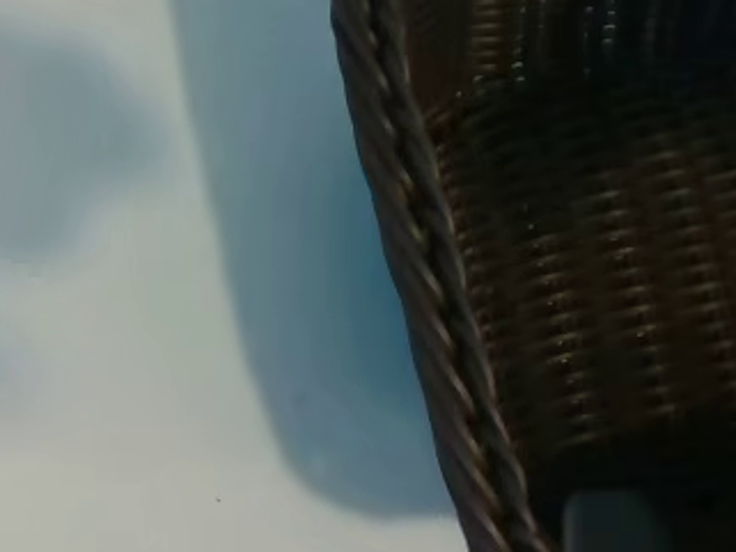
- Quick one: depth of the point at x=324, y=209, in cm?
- Approximately 34.5 cm
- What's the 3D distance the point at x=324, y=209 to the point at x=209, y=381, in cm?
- Approximately 5.8 cm
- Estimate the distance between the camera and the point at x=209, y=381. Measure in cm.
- Approximately 33.0 cm
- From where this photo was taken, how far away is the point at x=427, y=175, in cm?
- Approximately 26.4 cm
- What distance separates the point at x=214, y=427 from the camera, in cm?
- Approximately 32.8 cm
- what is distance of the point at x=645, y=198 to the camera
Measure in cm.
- Approximately 34.9 cm
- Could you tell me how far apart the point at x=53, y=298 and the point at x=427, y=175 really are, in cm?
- Approximately 11.9 cm
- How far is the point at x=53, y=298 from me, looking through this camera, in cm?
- Approximately 32.7 cm
